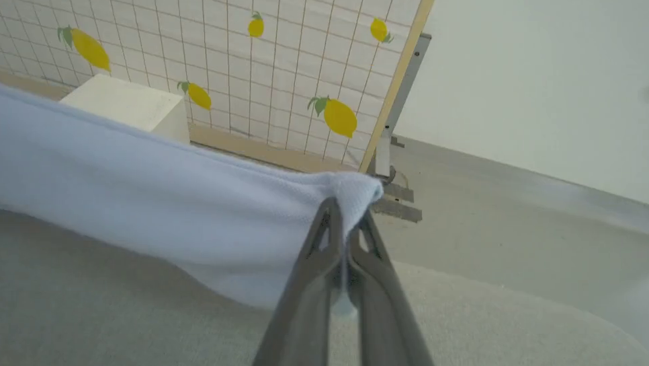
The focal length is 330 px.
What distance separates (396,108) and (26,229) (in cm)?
77.6

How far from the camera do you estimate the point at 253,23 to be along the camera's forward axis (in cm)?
63.5

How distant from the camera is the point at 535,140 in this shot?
2.893 feet

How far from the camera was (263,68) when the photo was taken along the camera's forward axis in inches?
27.52

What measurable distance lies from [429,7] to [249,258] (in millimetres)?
567

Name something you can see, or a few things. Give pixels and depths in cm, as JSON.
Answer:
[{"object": "garment", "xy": [101, 171], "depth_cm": 16.3}]

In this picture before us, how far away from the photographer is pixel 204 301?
0.268 m

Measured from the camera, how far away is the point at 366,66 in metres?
0.649

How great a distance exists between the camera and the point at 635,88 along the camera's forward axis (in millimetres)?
738

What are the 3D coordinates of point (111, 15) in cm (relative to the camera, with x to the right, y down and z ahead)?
(-44.1, -34.9, 67.9)

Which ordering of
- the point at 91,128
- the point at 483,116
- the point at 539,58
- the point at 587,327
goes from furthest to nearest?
the point at 483,116 > the point at 539,58 > the point at 587,327 > the point at 91,128

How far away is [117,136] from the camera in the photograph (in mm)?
162

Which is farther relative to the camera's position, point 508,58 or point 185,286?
point 508,58

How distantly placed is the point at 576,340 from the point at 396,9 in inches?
21.06

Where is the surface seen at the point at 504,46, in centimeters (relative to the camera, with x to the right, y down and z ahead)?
(40.9, -30.8, 73.2)

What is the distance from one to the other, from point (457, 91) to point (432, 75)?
82 mm

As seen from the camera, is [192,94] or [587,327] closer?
[587,327]

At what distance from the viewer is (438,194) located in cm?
94.1
